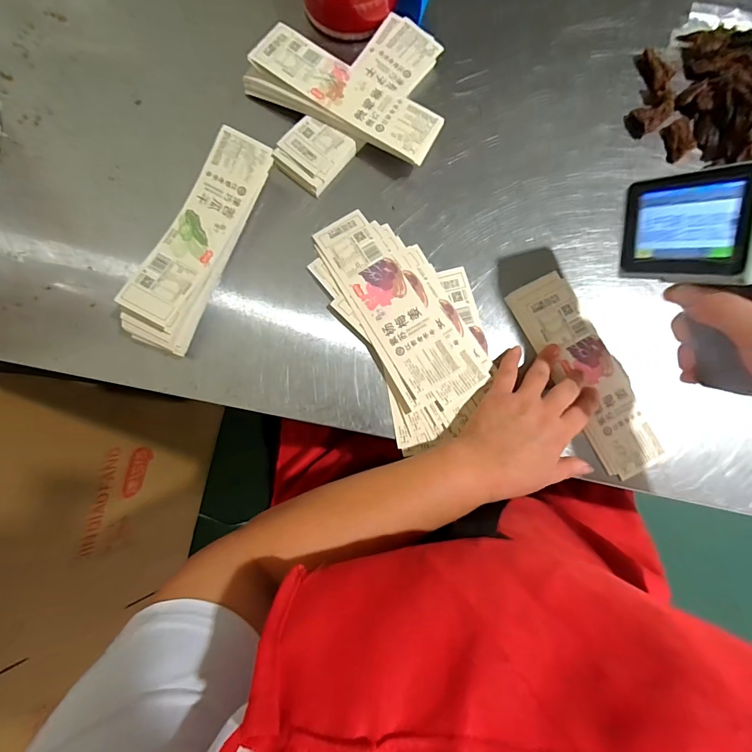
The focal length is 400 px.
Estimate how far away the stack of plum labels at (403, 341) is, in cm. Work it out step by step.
Endpoints: (349, 213), (455, 429)
Physical span ~ 21.8 cm
Span in the image = sqrt((455 - 349)**2 + (429 - 213)**2) = 241 px
Depth = focal length * physical span / span in the image = 400 * 21.8 / 241 = 36.2 cm
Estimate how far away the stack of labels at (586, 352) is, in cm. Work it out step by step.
Endpoints: (532, 281), (645, 470)
Physical span ~ 20.0 cm
Span in the image = sqrt((645 - 532)**2 + (470 - 281)**2) = 220 px
Depth = focal length * physical span / span in the image = 400 * 20.0 / 220 = 36.4 cm
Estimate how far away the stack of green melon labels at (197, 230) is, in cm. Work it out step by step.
Endpoints: (240, 132), (143, 342)
Physical span ~ 19.3 cm
Span in the image = sqrt((240 - 143)**2 + (342 - 132)**2) = 231 px
Depth = focal length * physical span / span in the image = 400 * 19.3 / 231 = 33.4 cm
